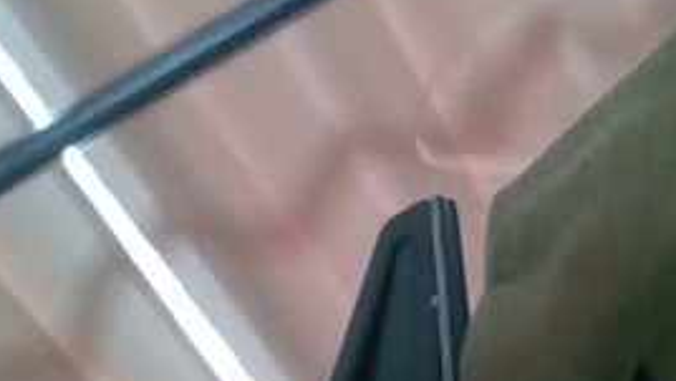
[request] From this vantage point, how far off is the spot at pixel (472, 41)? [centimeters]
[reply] Roughly 68.3 cm from the viewpoint.
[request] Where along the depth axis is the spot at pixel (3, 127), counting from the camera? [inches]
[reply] It's about 24.7 in away.
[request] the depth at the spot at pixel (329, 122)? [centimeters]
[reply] 67.6 cm or so.
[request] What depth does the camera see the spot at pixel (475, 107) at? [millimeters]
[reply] The depth is 700 mm.
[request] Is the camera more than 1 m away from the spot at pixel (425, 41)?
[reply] No.
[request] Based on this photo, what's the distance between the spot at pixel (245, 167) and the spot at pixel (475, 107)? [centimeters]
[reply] Close to 19.8 cm.
